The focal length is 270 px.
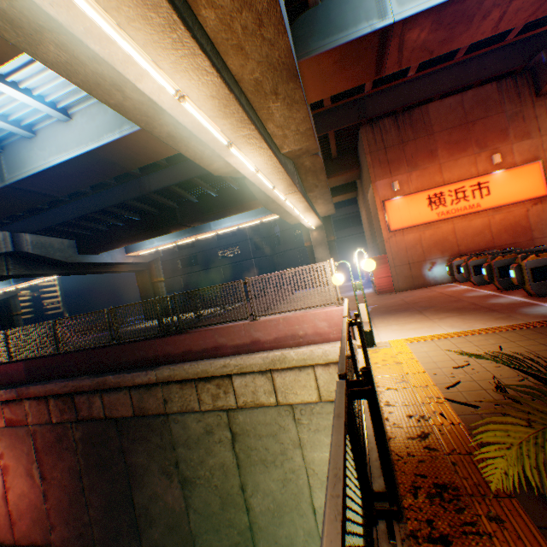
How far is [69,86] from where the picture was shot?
8.58m

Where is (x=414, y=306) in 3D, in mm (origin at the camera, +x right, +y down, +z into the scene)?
(5040, 1180, 9805)

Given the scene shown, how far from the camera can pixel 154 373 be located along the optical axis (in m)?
8.32

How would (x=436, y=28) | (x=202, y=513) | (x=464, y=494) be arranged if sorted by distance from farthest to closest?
(x=202, y=513) > (x=436, y=28) > (x=464, y=494)

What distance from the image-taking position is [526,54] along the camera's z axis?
12391 mm

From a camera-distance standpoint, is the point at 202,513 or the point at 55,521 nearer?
the point at 202,513

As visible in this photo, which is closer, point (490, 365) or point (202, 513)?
point (490, 365)

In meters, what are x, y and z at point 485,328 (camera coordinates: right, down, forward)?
(4.64, 1.20, 5.97)

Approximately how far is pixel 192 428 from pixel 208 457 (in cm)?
97

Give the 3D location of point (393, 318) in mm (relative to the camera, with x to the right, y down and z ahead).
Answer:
(3807, 1423, 8672)

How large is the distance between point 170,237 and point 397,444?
28069 mm

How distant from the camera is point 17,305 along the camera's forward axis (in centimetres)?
4172

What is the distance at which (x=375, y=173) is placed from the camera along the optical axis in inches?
559

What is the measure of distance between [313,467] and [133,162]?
1220 centimetres

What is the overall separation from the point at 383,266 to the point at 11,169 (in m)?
16.7

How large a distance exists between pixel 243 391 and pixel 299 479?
9.15 feet

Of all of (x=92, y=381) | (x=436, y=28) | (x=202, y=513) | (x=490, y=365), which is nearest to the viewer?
(x=490, y=365)

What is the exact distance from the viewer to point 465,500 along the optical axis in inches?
85.7

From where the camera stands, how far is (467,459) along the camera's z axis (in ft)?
8.45

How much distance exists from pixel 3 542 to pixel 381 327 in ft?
54.7

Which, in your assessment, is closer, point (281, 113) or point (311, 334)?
point (311, 334)

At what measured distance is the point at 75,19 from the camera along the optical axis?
386 centimetres

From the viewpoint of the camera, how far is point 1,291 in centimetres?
3588
